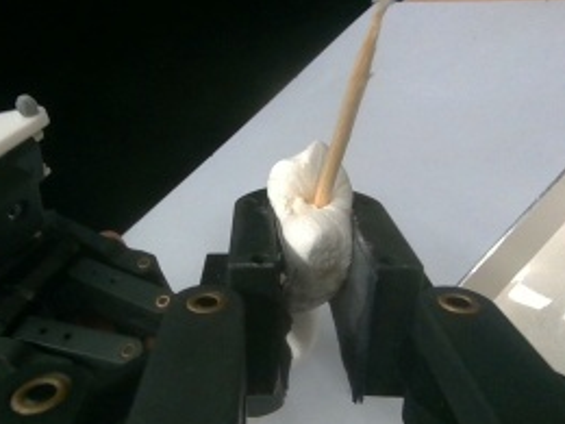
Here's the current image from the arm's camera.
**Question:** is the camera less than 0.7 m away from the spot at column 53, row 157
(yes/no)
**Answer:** No.

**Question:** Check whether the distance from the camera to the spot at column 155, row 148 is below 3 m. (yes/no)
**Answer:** Yes.

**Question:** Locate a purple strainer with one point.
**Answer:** Not in this picture.

